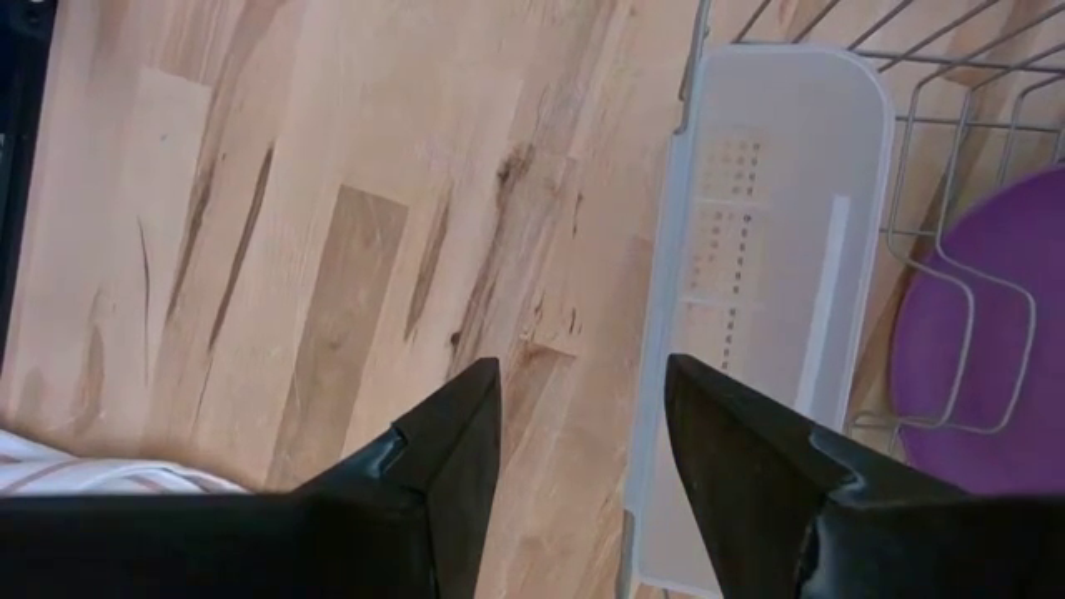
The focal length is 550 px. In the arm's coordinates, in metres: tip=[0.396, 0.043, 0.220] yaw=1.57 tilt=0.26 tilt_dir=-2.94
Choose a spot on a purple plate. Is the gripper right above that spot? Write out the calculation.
Purple plate: pixel (1007, 238)
Going straight down, the gripper lands at: (571, 292)
Gap right in the image ≈ 0.219 m
Gap up in the image ≈ 0.033 m
Image right, in the arm's axes = (cos(yaw), sin(yaw)) = (cos(1.57), sin(1.57)) = (0.001, 1.000)
Image up, in the arm's axes = (-sin(yaw), cos(yaw)) = (-1.000, 0.001)
Move = gap right × image right + gap up × image up = 0.219 × (0.001, 1.000) + 0.033 × (-1.000, 0.001) = (-0.033, 0.219) m
Goal = tip + move = (0.396, 0.043) + (-0.033, 0.219) = (0.363, 0.262) m
Distance to move = √((-0.033)² + 0.219²) = 0.221 m
Lined up (within 0.02 m)? 0.221 ≥ 0.02, so no
